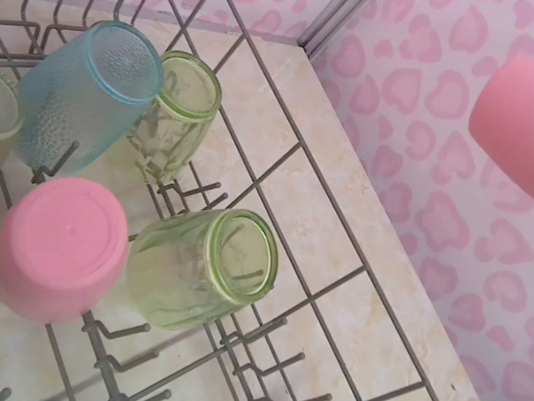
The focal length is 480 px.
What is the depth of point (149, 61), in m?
0.346
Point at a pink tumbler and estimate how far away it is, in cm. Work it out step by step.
Pixel: (60, 247)
Edge pixels: (6, 304), (114, 196)
Size in the image = √((114 - 6)² + (304 - 196)²) = 153 px
True size ≈ 8.2 cm
Distance = focal length × true size / size in the image = 480 × 8.2 / 153 = 25.7 cm
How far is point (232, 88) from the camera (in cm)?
66.2
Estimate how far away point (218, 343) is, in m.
0.453
